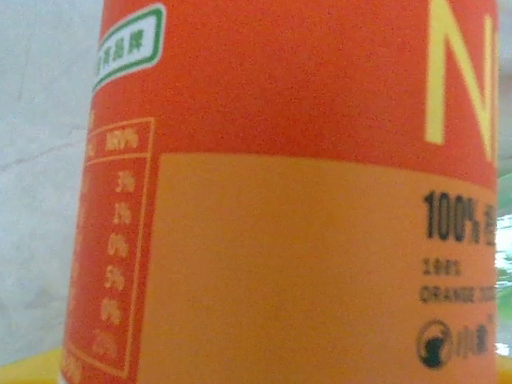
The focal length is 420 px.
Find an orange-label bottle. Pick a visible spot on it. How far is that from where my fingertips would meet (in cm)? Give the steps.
Where the fingertips would meet: pixel (255, 352), depth ~ 9.3 cm
Orange-label bottle: pixel (282, 282), depth ~ 4.3 cm
Forward = object depth - fingertip depth = 4.3 - 9.3 = -5.0 cm
Right of the fingertips ~ 0.2 cm
Down from the fingertips ~ -2.6 cm
Straight-line distance = sqrt(forward**2 + right**2 + down**2) = sqrt((-5.0)**2 + 0.2**2 + (-2.6)**2) = 5.6 cm
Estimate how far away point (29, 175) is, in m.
0.113
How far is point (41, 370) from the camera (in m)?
0.068
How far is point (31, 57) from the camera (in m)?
0.116
